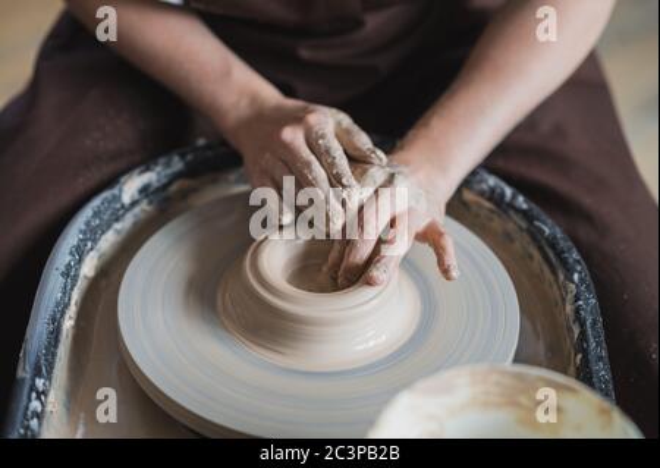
Find the depth of the point at <627, 390>. Answer in cm. Answer in a sentence.
The estimated depth of the point at <627, 390> from the camera is 120.4 centimeters.
Find the depth of the spinning wheel disc at <263, 385>. Answer in cm. Answer in a sentence.
The estimated depth of the spinning wheel disc at <263, 385> from the camera is 101.1 centimeters.
Find the depth of the point at <385, 241>. Answer in cm. Answer in a sentence.
The estimated depth of the point at <385, 241> from the camera is 107.3 centimeters.
Find the depth of the point at <261, 179>. Answer in cm. Answer in a sentence.
The estimated depth of the point at <261, 179> from the camera is 114.6 centimeters.
Find the depth of the point at <407, 326>. Answer in cm. Answer in a sentence.
The estimated depth of the point at <407, 326> from the camera is 106.5 centimeters.
Q: distance between the point at <407, 326> and the spinning wheel disc at <263, 385>? Answer in cm. Answer in a sentence.
The straight-line distance between the point at <407, 326> and the spinning wheel disc at <263, 385> is 13.4 centimeters.
